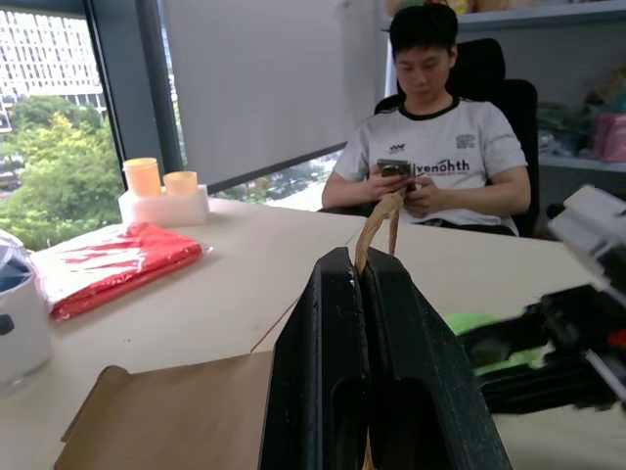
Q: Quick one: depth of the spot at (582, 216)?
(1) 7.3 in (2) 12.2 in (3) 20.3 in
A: 1
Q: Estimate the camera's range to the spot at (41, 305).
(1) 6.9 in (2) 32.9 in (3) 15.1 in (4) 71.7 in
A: 3
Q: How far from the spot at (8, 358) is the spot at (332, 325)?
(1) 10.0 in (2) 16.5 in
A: 2
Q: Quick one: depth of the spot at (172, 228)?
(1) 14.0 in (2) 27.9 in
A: 2
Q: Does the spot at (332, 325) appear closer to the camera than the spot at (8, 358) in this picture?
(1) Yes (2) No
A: 1
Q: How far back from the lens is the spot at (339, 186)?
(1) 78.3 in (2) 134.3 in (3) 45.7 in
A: 3
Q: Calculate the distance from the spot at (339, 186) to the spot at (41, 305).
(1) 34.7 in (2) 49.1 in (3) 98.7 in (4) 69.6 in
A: 1
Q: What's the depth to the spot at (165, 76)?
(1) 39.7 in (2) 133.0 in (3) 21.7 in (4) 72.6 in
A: 1
